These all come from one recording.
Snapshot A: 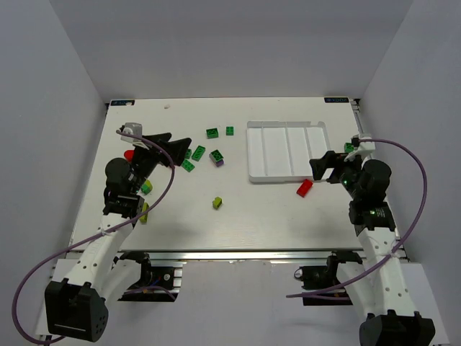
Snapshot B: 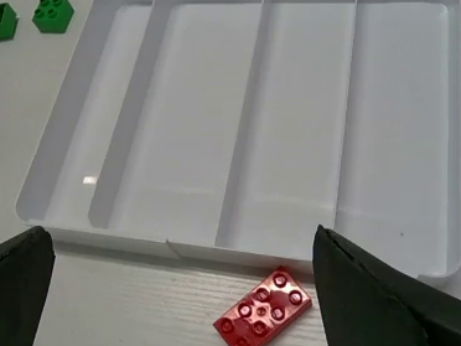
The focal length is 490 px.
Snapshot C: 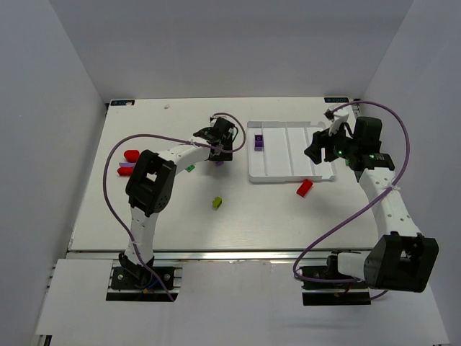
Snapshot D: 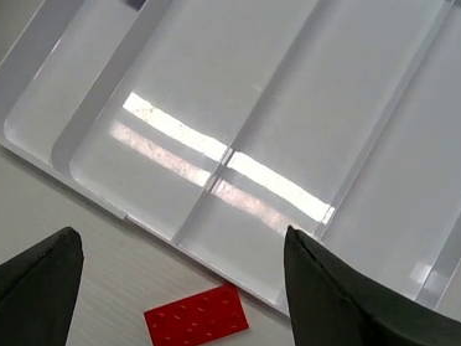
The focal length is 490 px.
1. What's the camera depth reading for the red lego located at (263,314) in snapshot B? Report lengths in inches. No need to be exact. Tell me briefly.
That's 13 in.
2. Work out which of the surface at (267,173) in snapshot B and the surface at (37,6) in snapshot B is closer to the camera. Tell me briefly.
The surface at (267,173) in snapshot B sits closer.
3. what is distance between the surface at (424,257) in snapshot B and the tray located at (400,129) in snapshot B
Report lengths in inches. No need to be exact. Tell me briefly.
They're about 4 in apart.
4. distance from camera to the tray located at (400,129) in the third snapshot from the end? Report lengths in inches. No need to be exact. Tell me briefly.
Close to 16 in.
